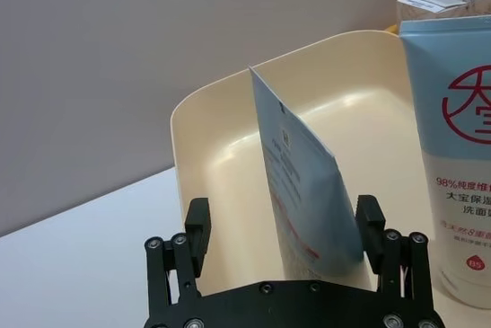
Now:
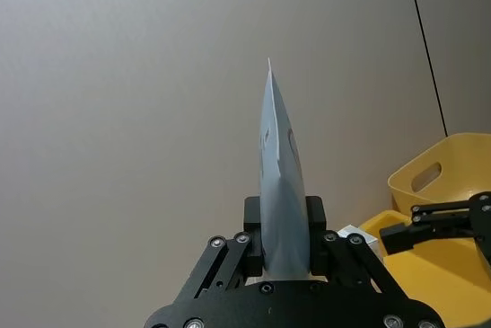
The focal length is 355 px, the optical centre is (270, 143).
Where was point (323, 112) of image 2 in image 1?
out of view
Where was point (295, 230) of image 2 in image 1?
moved
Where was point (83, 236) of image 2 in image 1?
out of view
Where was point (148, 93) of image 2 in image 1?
out of view
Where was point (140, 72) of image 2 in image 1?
out of view
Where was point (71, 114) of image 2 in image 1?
out of view
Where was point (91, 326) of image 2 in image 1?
[102, 36]
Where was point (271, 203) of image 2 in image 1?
moved
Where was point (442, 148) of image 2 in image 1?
out of view
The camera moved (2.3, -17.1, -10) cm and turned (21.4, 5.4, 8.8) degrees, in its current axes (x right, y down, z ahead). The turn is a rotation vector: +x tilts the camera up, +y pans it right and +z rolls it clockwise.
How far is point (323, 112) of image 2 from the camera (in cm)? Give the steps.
In image 1: out of view, so can't triangulate
Depth by eye ~ 52.1 cm
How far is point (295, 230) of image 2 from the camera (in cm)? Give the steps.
In image 1: it moved, so can't triangulate
Depth by eye ~ 15.3 cm
